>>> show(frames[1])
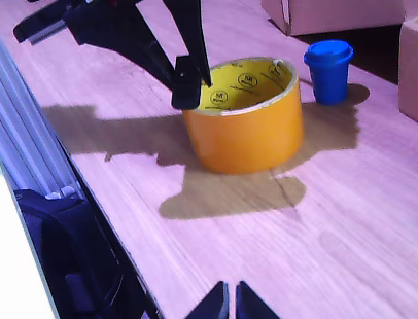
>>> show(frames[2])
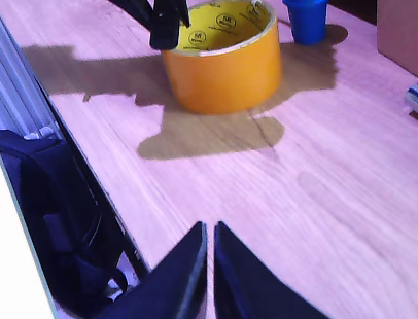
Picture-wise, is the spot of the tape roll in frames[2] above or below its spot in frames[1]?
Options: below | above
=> above
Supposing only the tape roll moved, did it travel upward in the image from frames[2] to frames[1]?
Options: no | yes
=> no
